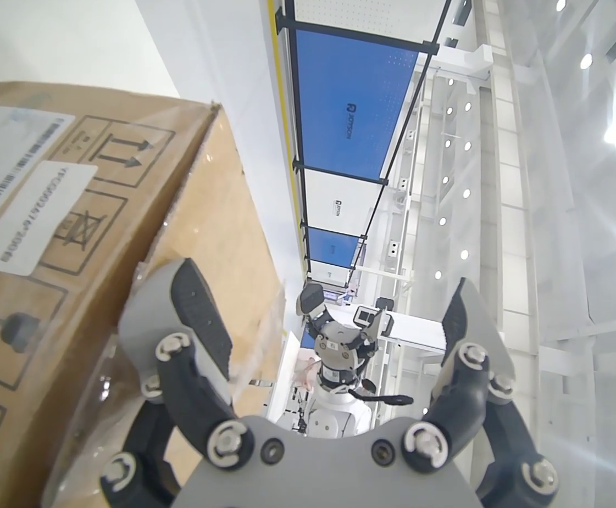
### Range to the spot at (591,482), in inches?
113.2 inches

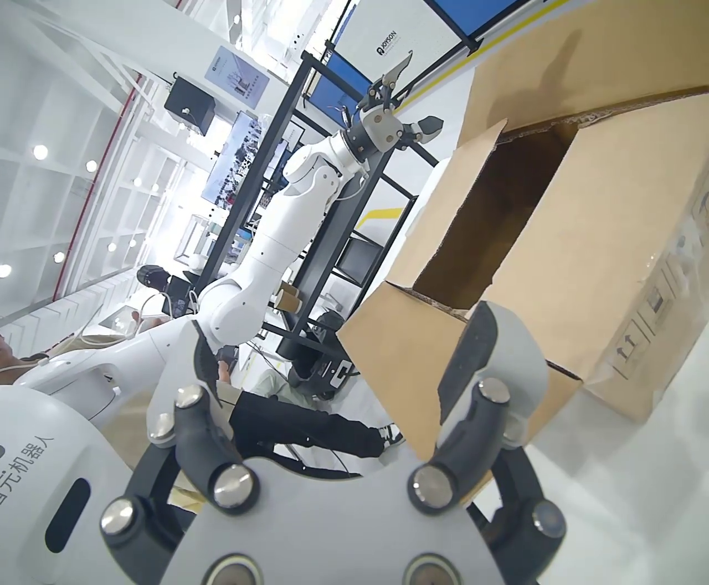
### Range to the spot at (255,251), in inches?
18.3 inches

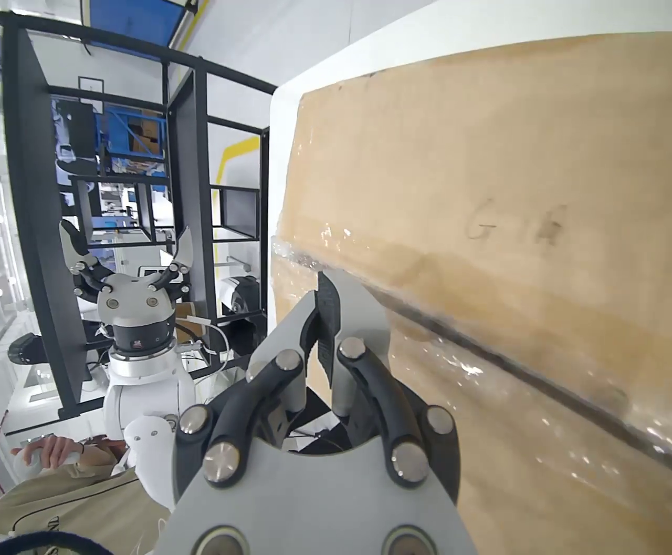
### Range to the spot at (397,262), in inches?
5.6 inches

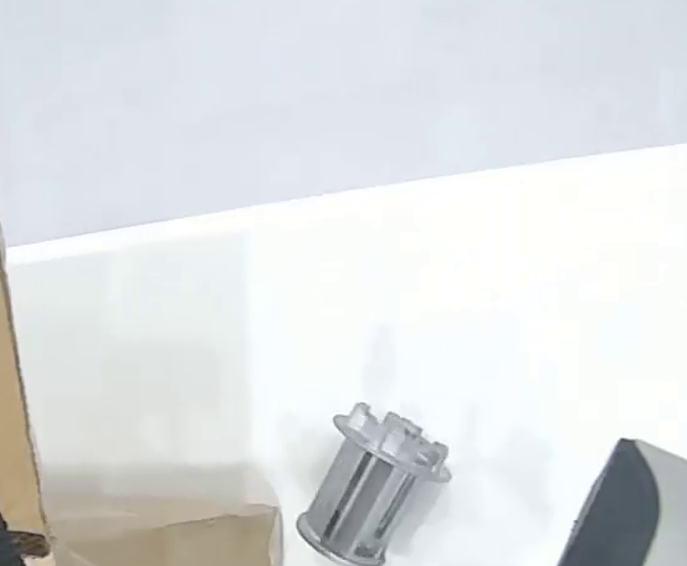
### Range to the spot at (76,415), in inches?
14.1 inches

